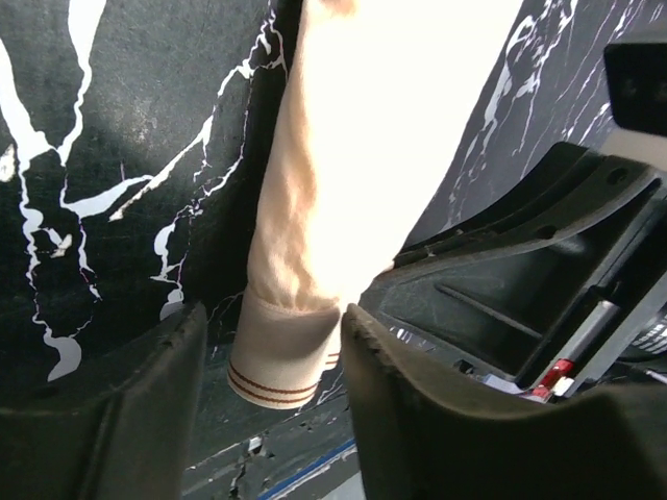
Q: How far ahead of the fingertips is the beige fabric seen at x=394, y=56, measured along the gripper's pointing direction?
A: 3.6 cm
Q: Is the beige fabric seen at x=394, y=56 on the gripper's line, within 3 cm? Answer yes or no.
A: No
